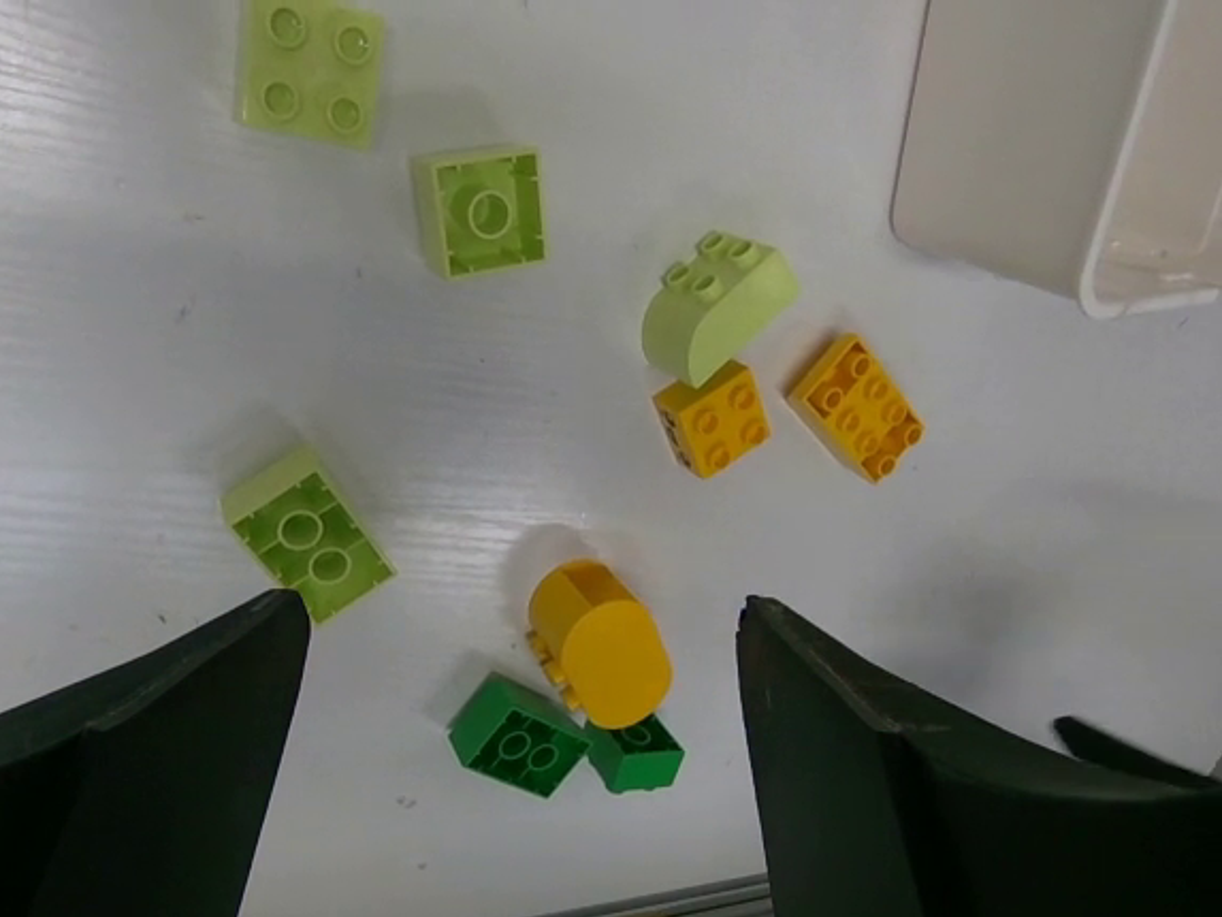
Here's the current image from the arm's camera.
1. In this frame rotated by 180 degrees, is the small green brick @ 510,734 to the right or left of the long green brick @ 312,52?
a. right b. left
b
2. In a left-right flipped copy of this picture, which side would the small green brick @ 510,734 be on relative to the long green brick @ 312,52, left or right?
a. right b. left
b
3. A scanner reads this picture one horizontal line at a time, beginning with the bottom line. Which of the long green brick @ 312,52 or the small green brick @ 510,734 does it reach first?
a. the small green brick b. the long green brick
a
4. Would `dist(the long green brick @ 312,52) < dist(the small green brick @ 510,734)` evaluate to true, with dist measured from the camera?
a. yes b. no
a
